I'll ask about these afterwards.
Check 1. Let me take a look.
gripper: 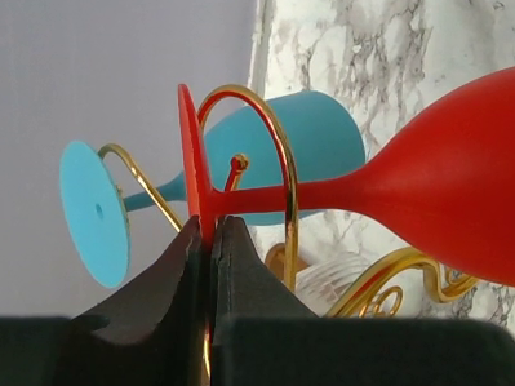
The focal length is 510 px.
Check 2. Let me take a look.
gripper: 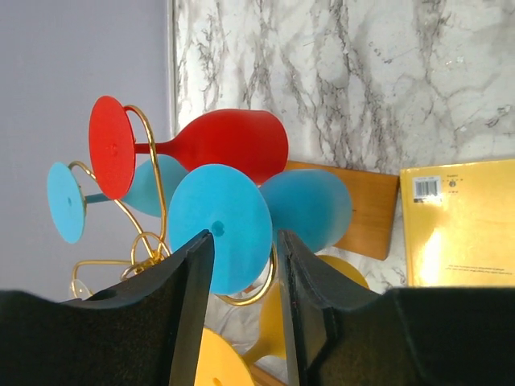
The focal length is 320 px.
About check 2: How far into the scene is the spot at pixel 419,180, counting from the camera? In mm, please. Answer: 406
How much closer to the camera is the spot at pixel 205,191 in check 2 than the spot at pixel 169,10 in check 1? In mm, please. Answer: 414
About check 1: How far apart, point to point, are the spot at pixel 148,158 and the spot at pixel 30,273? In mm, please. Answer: 197
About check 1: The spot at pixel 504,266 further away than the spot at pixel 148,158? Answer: No.
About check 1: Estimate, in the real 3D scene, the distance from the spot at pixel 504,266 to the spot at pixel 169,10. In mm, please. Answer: 523
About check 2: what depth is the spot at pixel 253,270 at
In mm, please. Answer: 160
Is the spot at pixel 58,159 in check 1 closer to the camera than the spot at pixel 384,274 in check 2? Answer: No.
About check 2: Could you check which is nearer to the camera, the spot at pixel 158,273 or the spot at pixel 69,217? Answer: spot at pixel 158,273
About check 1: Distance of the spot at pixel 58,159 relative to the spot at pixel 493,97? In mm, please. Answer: 510
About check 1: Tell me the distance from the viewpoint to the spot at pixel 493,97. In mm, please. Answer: 158
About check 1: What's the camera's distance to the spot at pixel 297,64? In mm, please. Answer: 607
